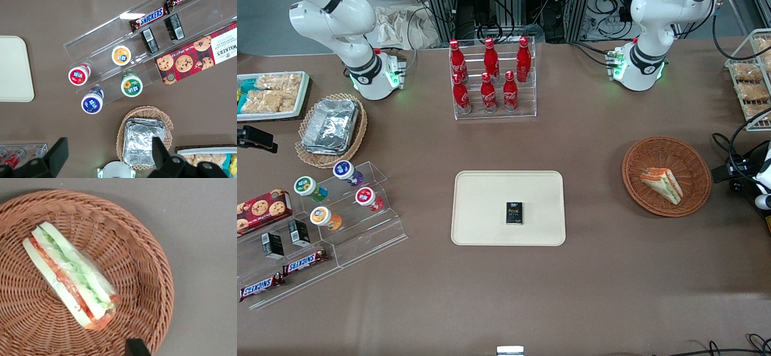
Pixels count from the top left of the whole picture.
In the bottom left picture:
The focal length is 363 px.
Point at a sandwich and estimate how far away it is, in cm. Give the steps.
Location: (70, 273)
Edges: (53, 290), (90, 260)
Span in the image = sqrt((90 - 53)^2 + (290 - 260)^2) = 48 px
Real span ≈ 5.6 cm
Depth = focal length * real span / span in the image = 363 * 5.6 / 48 = 42.4 cm
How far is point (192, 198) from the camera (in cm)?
48.2
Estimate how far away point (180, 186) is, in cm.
47.9
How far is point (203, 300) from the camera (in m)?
0.522
